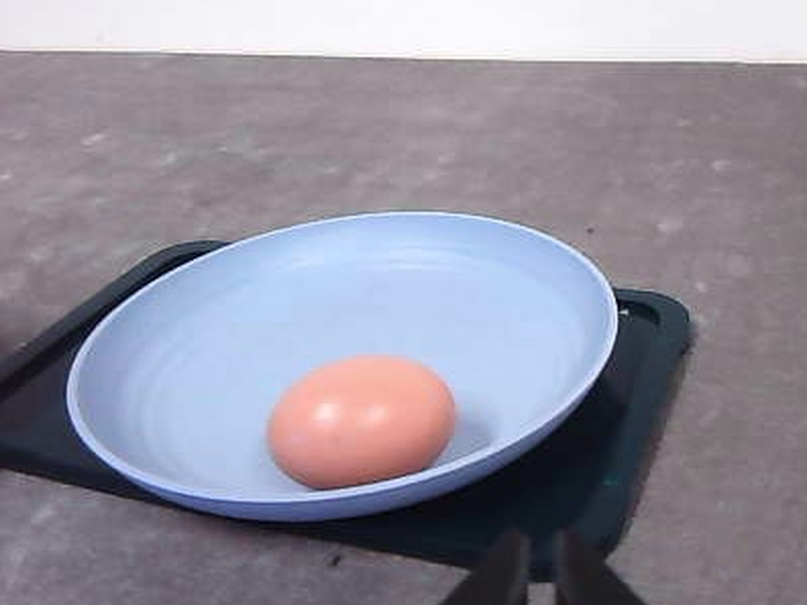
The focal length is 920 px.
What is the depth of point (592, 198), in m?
0.52
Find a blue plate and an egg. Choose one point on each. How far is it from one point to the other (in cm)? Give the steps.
Blue plate: pixel (178, 379), depth ≈ 36.0 cm
Egg: pixel (367, 418), depth ≈ 28.7 cm
Gap in the image plane ≈ 8.8 cm
Depth gap = 36.0 − 28.7 = 7.3 cm
Straight-line distance = √(gap in the image plane² + depth gap²) = √(8.8² + 7.3²) = 11.4 cm
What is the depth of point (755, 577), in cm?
27.7
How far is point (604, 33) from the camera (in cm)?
73.0
